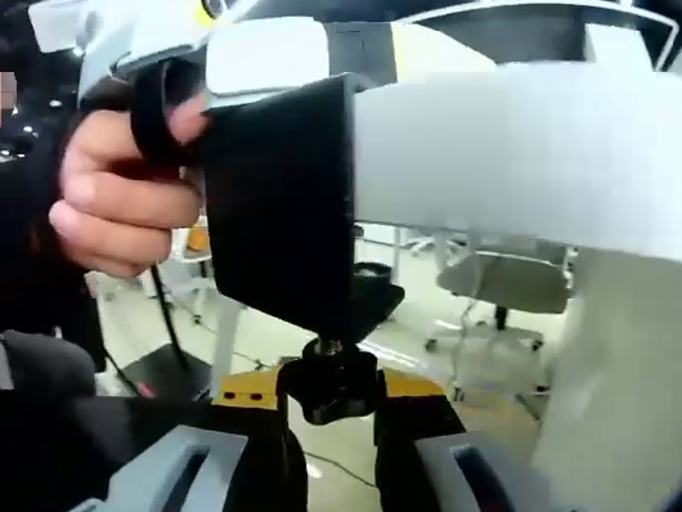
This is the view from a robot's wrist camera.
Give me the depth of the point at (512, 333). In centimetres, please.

111.4 cm

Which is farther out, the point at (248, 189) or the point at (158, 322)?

The point at (158, 322)

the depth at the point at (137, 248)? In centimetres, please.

8.3 cm

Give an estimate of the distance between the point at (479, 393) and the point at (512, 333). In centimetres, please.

46.2 cm

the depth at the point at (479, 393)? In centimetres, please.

81.9 cm

